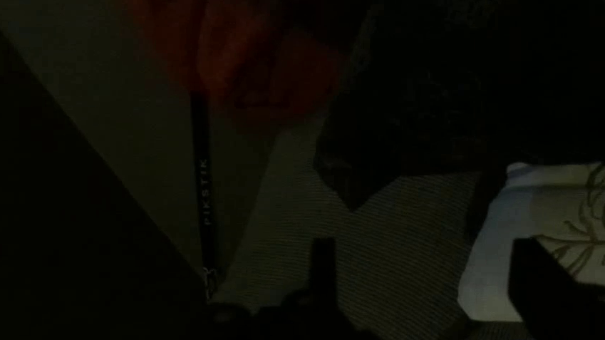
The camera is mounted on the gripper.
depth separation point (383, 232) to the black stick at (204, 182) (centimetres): 29
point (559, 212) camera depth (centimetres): 38
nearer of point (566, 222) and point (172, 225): point (566, 222)
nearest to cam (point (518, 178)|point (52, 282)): point (518, 178)
